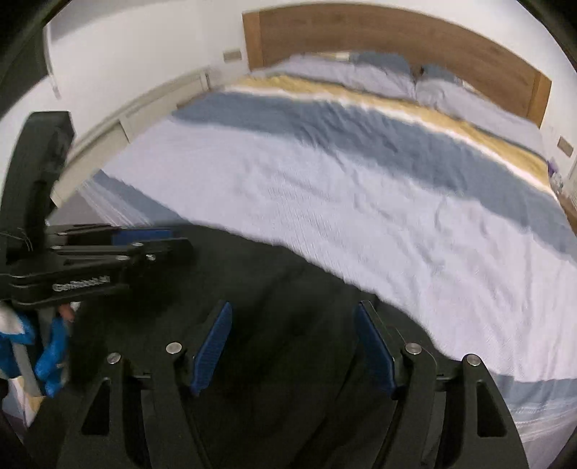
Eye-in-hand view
Where along the depth axis is the spot at (x=192, y=71), counting from the camera? -> 114.9 cm.
What depth does the camera see the spot at (x=403, y=268) at? -> 26.2 cm.
Camera-to-spot at (x=474, y=327) range? -> 19.8 cm.
